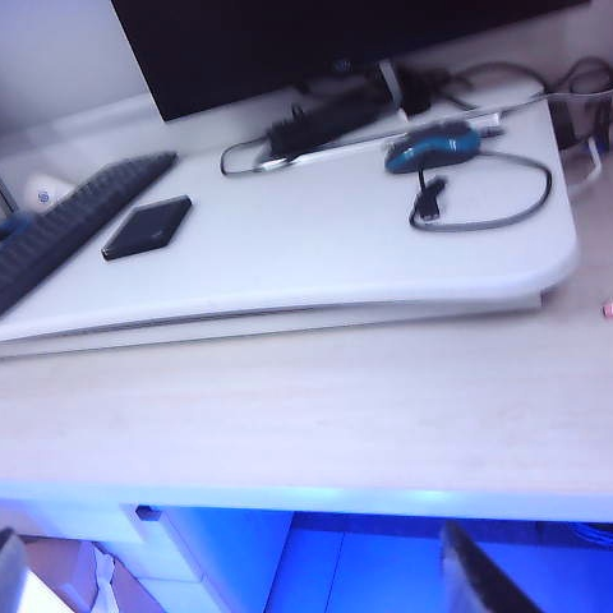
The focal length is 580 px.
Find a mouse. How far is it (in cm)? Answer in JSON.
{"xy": [448, 143], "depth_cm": 56.7}
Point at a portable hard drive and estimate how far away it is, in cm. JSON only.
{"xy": [150, 226], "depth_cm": 68.2}
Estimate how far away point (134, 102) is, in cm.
92.8
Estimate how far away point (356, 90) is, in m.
0.798
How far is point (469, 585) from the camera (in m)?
0.084
